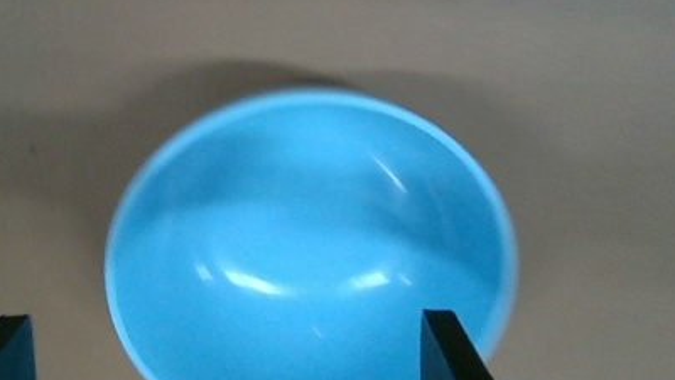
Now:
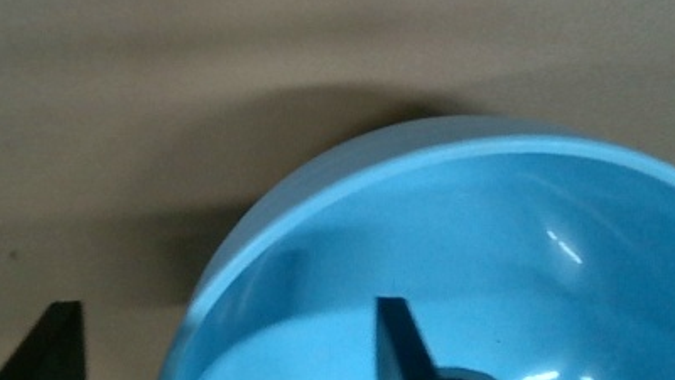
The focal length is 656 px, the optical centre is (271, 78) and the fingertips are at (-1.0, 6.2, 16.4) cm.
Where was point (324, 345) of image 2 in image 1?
[230, 227]
